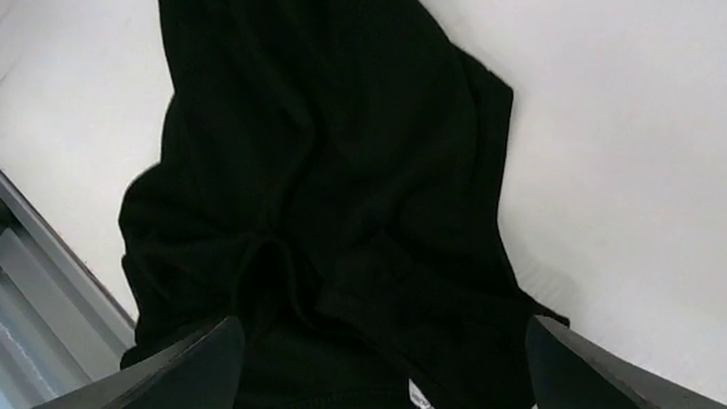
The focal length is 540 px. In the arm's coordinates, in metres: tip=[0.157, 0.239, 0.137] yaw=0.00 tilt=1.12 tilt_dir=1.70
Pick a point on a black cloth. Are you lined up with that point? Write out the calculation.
Black cloth: pixel (317, 204)
Going straight down, the gripper lands at: (439, 355)
Offset right in the picture ≈ -0.068 m
Offset up in the picture ≈ 0.083 m
Picture right, in the arm's axes = (cos(yaw), sin(yaw)) = (cos(0.00), sin(0.00)) = (1.000, 0.000)
Picture up, in the arm's axes = (-sin(yaw), cos(yaw)) = (0.000, 1.000)
Move = offset right × picture right + offset up × picture up = -0.068 × (1.000, 0.000) + 0.083 × (0.000, 1.000) = (-0.068, 0.083) m
Target = tip + move = (0.157, 0.239) + (-0.068, 0.083) = (0.089, 0.322) m
Distance to move = √((-0.068)² + 0.083²) = 0.107 m
Lined up (within 0.02 m)? 0.107 ≥ 0.02, so no
